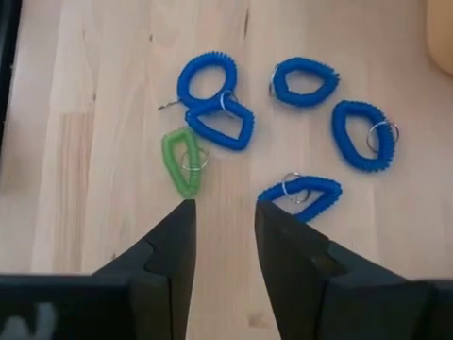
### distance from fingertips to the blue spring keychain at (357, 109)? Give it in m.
Right now, the blue spring keychain at (357, 109) is 0.194 metres from the gripper tips.

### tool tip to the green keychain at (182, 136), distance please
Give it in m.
The green keychain at (182, 136) sits 0.163 metres from the gripper's fingertips.

